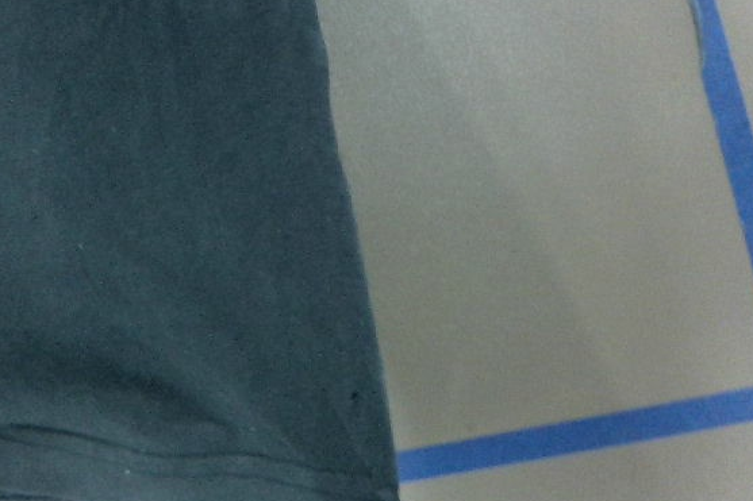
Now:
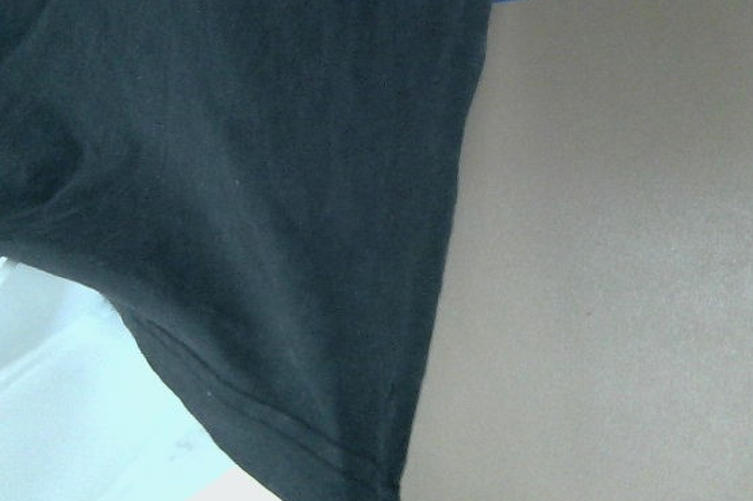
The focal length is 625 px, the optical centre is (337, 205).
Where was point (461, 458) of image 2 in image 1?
out of view
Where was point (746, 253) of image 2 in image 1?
out of view
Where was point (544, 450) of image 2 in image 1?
out of view
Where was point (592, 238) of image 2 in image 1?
out of view
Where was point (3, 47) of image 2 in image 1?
out of view
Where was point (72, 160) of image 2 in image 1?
out of view
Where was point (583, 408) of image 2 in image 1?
out of view
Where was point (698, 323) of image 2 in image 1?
out of view
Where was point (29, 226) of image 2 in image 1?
out of view
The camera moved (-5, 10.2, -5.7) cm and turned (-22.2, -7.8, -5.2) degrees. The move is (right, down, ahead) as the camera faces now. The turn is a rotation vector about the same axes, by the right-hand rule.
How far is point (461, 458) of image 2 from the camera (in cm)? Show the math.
Same point in image 1: out of view, so can't triangulate
Estimated depth: about 34.5 cm
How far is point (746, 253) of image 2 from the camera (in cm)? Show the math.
Same point in image 1: out of view, so can't triangulate
Estimated depth: about 26.9 cm
